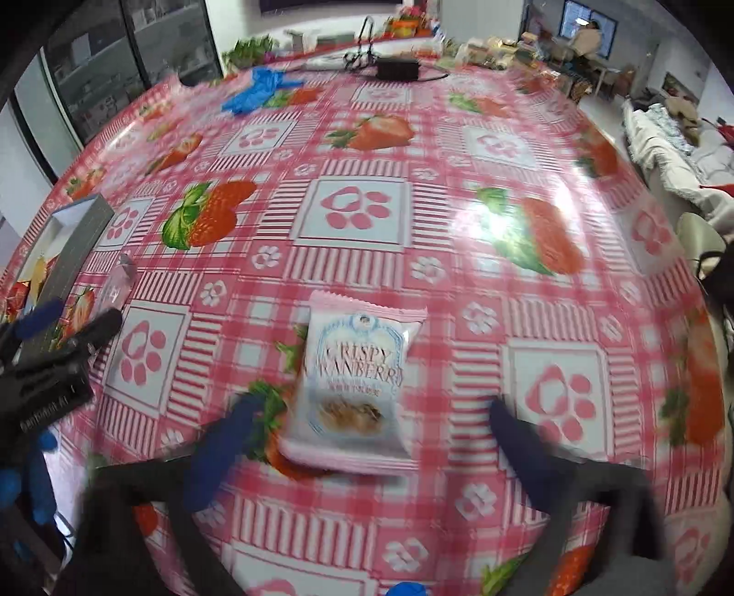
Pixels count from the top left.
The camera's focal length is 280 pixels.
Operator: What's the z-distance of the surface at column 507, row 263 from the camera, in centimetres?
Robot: 15.5
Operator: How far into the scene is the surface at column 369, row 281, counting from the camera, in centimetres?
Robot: 15.1
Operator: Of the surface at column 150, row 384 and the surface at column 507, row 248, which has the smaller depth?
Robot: surface at column 150, row 384
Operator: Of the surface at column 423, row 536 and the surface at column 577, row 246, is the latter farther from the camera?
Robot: yes
